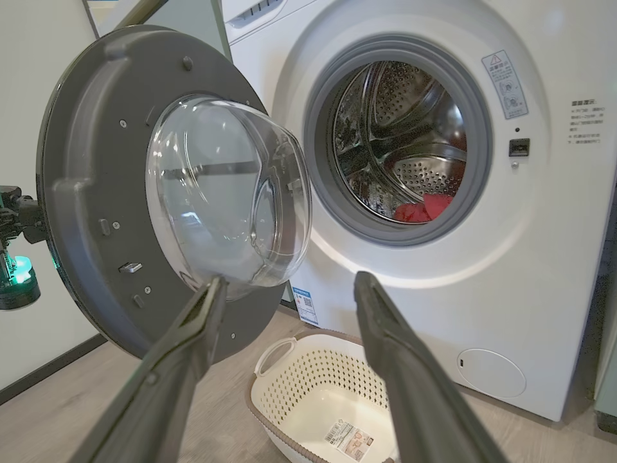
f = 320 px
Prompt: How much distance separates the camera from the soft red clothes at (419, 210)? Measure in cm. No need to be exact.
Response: 71 cm

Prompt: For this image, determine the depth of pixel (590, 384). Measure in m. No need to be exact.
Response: 0.60 m

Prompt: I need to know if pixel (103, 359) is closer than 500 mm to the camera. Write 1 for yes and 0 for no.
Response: 0

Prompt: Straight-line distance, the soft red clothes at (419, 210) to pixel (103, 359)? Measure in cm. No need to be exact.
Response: 104 cm

